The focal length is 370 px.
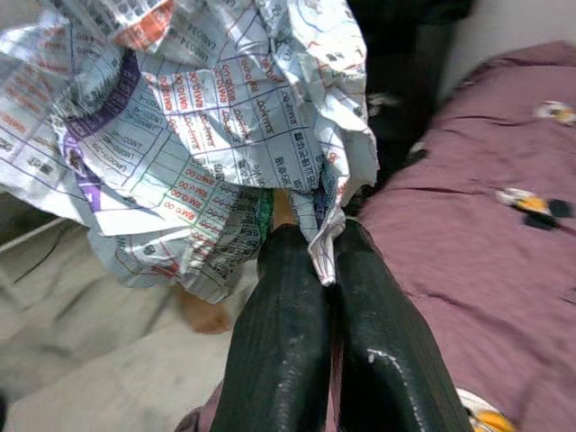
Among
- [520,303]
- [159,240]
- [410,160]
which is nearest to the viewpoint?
[159,240]

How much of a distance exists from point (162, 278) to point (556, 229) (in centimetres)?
70.2

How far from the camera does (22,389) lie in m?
0.897

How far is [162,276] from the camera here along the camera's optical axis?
10.9cm

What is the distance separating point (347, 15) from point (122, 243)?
0.268ft

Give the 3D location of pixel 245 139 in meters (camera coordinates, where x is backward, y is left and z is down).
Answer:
(-0.089, 0.010, -0.018)

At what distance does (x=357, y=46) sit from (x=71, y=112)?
8.4cm

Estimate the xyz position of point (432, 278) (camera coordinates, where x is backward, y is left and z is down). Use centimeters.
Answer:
(-52.0, -20.6, 9.1)

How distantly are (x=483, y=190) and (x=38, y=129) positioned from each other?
76.5 centimetres

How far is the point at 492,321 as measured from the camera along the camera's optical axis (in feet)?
1.496

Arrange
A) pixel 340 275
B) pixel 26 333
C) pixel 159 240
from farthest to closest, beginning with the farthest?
pixel 26 333 → pixel 159 240 → pixel 340 275

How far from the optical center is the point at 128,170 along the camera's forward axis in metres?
0.105

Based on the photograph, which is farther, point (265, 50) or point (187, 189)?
point (187, 189)

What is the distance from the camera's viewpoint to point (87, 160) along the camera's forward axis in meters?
0.106

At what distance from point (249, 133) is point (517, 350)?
0.466 metres

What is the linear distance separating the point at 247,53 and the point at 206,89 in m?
0.014

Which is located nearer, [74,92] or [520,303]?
[74,92]

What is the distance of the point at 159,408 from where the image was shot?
0.856 meters

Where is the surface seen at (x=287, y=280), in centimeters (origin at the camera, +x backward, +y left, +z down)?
(-6.5, 0.0, 1.2)

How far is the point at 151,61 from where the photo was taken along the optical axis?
3.52 inches

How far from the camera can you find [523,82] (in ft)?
3.355

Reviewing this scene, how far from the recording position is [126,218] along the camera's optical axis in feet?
0.332

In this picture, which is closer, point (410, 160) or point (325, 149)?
point (325, 149)
